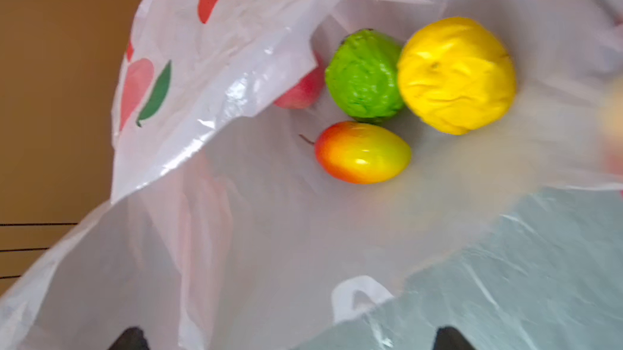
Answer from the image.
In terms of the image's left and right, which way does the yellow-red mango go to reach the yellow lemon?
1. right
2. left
1.
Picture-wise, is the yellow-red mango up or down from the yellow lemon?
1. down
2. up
1.
